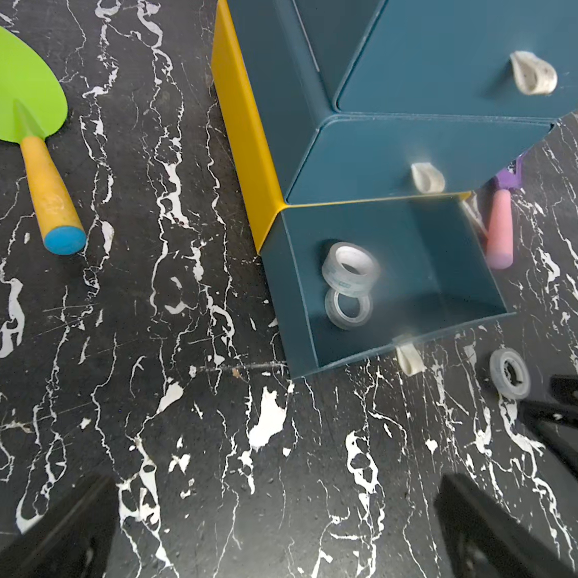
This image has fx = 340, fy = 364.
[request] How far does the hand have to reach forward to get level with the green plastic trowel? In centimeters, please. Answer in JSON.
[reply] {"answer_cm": 25.5}
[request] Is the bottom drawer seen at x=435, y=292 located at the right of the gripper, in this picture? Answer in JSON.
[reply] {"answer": true}
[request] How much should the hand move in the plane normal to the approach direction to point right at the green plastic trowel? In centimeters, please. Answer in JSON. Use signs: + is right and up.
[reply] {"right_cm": -21.7, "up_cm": 9.7}
